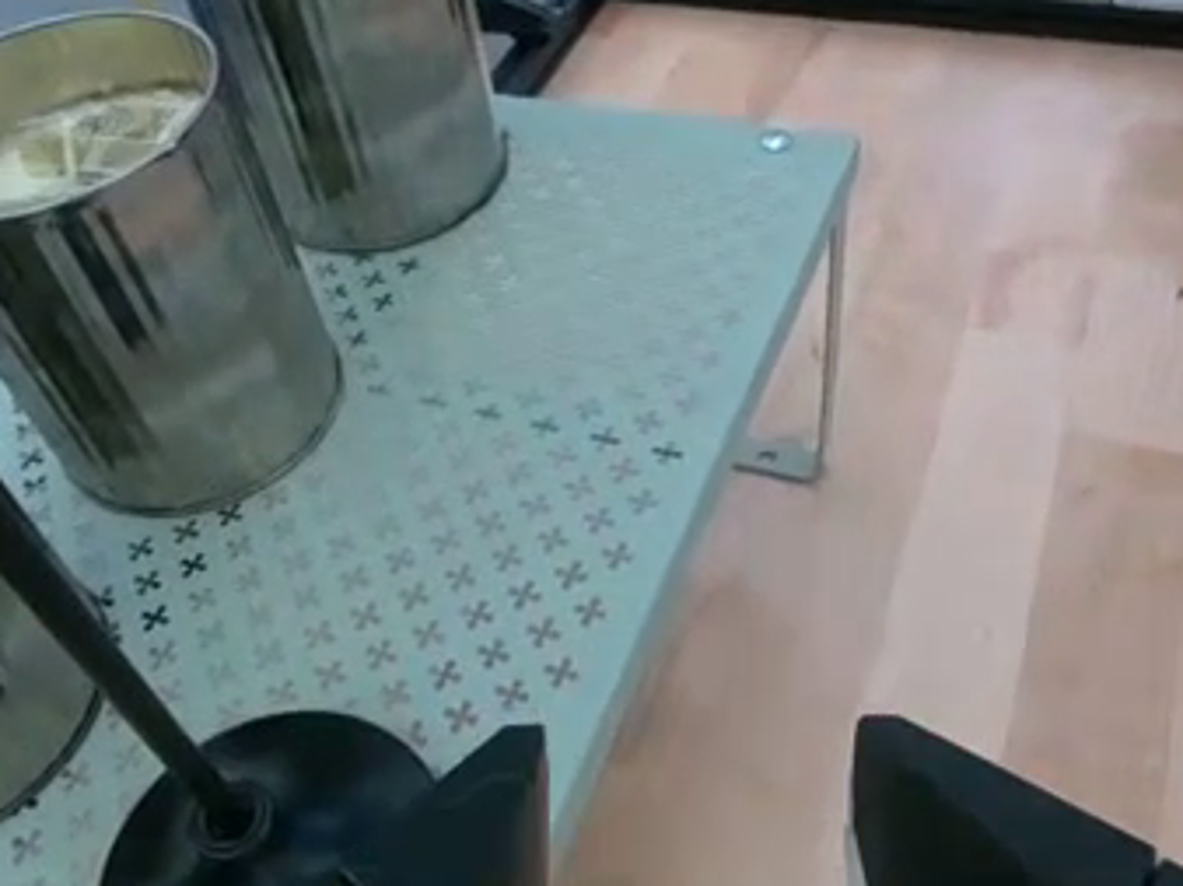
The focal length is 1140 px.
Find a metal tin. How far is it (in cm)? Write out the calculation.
Position in the image: (131, 299)
Opposite edges: (8, 34), (231, 498)
Span in pixels = √((231 − 8)² + (498 − 34)²) = 515 px
Real span ≈ 11.3 cm
Distance from the camera = focal length × real span / span in pixels = 1140 × 11.3 / 515 = 25.0 cm
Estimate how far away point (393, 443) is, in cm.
28.3
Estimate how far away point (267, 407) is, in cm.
26.8
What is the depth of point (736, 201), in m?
0.325
